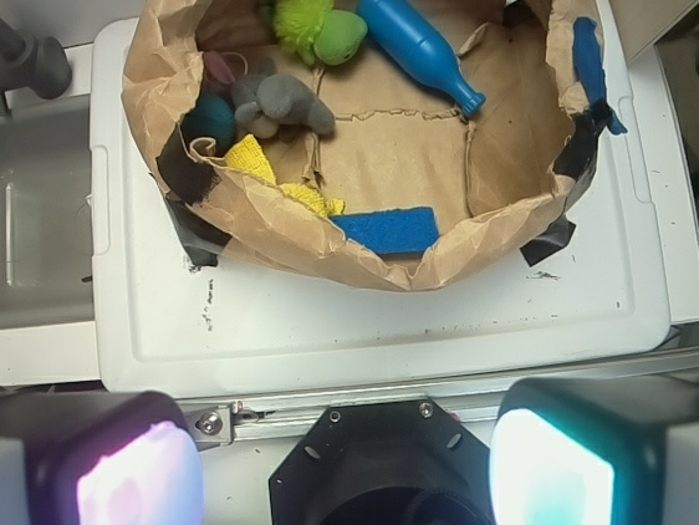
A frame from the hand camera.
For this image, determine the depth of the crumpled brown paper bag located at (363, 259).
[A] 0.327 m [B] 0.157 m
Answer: B
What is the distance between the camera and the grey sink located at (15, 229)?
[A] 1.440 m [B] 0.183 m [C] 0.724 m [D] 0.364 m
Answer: D
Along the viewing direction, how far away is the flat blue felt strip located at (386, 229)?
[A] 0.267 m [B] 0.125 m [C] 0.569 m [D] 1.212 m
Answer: A
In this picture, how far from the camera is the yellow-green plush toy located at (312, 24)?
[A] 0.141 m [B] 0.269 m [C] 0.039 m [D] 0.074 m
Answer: B
